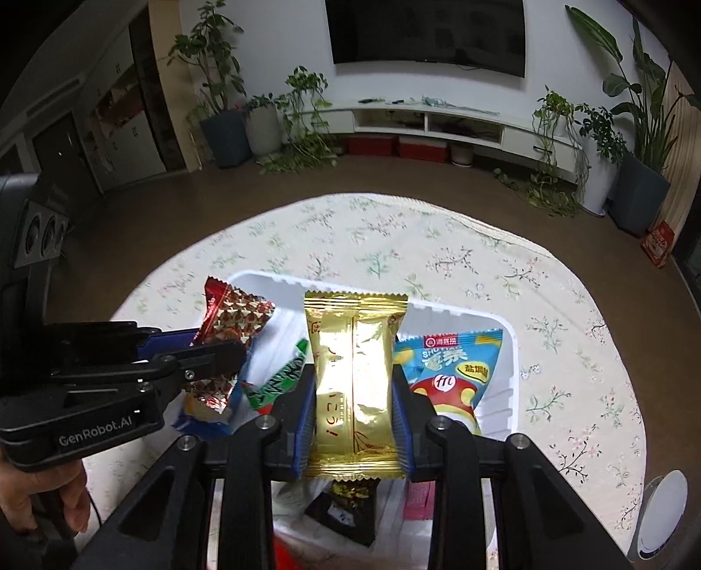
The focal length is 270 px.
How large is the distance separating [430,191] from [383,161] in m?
0.639

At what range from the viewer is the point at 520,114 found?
1.304m

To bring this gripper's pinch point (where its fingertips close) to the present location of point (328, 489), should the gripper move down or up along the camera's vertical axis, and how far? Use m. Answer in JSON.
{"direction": "down", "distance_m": 0.078}

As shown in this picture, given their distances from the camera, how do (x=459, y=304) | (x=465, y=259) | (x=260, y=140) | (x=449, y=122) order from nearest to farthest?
(x=459, y=304) < (x=465, y=259) < (x=449, y=122) < (x=260, y=140)

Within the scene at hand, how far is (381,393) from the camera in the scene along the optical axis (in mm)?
99

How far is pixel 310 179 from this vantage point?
5.698ft

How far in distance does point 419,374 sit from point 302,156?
208.5 centimetres

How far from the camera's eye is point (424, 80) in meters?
1.395

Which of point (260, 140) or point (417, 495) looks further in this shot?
point (260, 140)

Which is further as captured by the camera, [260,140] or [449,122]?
[260,140]

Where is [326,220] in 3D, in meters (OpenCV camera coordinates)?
(-0.035, -0.119, 0.369)

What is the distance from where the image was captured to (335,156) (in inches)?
72.80

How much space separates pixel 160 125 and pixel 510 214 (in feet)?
10.993

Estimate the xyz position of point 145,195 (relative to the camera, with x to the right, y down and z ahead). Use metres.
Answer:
(-2.334, -1.236, 2.203)

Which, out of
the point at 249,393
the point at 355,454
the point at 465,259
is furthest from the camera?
the point at 465,259

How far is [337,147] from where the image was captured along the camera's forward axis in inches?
73.96

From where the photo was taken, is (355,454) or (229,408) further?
(229,408)

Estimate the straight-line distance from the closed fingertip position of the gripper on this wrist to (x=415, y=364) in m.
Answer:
0.042

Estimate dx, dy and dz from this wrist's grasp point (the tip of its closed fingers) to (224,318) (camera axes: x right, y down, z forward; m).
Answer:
(-0.082, -0.027, 0.029)

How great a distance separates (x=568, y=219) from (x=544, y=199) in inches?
8.59

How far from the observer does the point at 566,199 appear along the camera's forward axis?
1.347 metres

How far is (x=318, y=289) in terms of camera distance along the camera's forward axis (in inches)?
9.08

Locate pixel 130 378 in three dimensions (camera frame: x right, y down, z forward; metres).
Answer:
(-0.091, 0.031, 0.080)

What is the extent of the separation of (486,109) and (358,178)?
113.7cm

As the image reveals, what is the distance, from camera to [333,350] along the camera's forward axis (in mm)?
105

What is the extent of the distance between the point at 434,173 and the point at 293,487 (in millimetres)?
1914

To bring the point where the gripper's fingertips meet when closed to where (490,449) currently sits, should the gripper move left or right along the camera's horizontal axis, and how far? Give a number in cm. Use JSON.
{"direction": "right", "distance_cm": 3.9}
